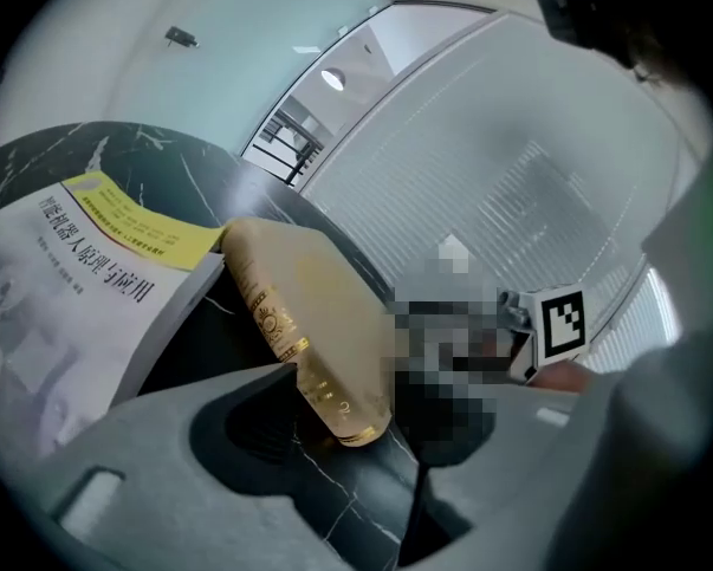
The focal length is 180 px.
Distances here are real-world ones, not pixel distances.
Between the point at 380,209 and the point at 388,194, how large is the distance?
0.06 metres

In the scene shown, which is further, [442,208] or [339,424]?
[442,208]

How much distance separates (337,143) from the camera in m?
0.61

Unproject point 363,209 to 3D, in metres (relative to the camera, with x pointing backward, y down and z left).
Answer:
(-0.599, -0.268, -0.027)

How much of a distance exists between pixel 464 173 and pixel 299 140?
193.8 centimetres

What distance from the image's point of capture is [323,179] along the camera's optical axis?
2.203 ft

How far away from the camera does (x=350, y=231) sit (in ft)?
2.05

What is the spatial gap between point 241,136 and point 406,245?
4.809 ft

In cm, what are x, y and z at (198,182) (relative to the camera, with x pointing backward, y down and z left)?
(-18.7, -15.5, 23.8)

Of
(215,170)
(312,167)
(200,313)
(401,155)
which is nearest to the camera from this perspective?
(200,313)

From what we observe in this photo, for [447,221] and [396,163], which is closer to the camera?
[447,221]

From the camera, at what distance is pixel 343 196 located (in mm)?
633

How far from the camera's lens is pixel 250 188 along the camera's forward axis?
0.30 m

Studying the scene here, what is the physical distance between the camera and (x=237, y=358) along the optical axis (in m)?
0.11

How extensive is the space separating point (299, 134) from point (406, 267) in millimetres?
1919

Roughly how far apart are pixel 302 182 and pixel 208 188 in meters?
0.58

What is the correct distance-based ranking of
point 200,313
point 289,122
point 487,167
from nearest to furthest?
point 200,313 → point 487,167 → point 289,122

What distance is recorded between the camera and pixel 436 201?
1.603ft

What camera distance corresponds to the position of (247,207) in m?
0.25

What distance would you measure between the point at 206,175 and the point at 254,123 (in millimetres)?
1330

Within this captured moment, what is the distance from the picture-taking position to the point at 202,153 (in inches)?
9.56

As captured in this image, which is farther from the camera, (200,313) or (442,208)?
(442,208)

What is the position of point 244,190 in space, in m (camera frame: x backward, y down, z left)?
(-0.273, -0.178, 0.210)
